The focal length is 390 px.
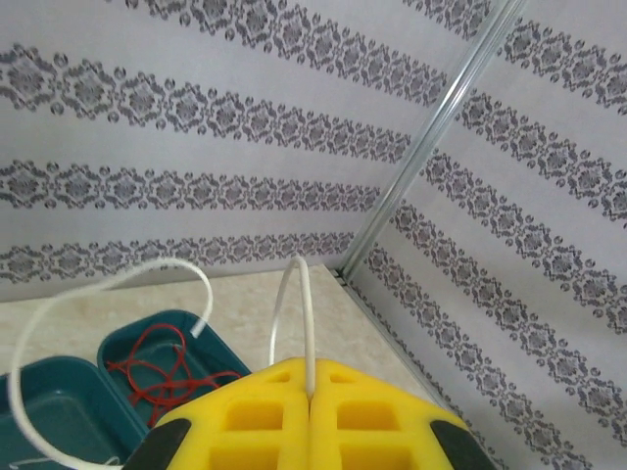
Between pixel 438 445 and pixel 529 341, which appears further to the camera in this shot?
pixel 529 341

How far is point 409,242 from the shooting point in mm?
888

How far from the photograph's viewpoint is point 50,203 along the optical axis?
0.505 metres

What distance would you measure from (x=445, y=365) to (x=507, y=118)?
0.519m

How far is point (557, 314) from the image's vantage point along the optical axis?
665 mm

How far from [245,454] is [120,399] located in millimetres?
470

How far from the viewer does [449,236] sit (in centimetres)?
81.4

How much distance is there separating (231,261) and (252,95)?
1.126 ft

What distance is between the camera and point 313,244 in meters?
0.901

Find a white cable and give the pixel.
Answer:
(308,323)

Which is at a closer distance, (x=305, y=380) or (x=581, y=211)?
(x=305, y=380)

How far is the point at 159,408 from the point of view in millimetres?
523

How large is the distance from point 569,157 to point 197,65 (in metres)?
0.607

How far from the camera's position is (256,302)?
0.774 metres

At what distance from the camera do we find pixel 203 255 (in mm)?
724

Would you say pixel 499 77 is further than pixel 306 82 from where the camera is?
Yes

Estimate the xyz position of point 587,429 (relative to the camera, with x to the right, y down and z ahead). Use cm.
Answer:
(47.0, 32.0, 63.9)

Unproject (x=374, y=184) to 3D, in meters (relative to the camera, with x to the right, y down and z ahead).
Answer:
(0.153, -0.121, 0.870)
